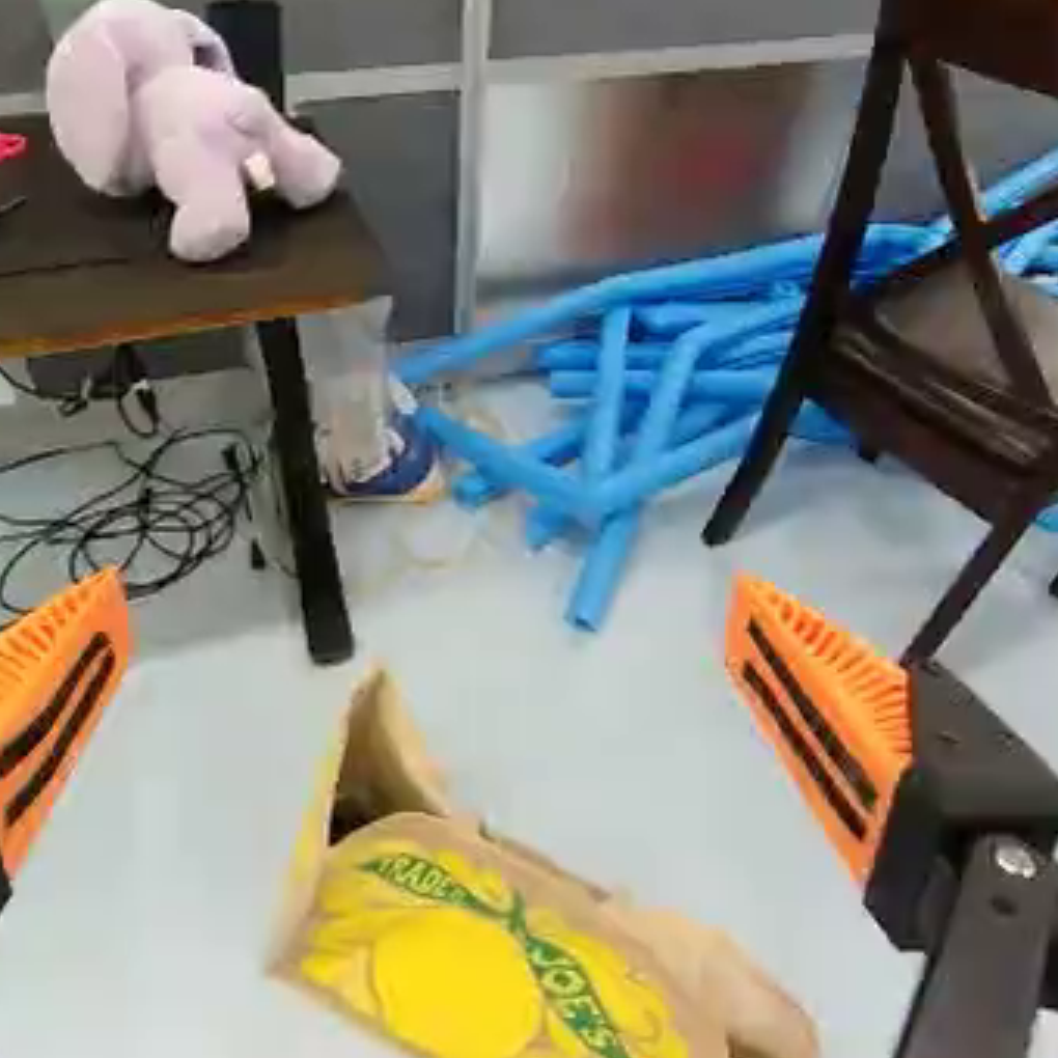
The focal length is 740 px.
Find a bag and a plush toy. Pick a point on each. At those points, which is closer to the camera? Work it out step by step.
Bag: at (605, 1015), depth ≈ 66.2 cm
Plush toy: at (147, 98), depth ≈ 76.7 cm
Comparison: 66.2 < 76.7
Closer: bag
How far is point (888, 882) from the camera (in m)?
0.117
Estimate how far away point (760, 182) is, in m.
1.594
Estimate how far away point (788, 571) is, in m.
1.311
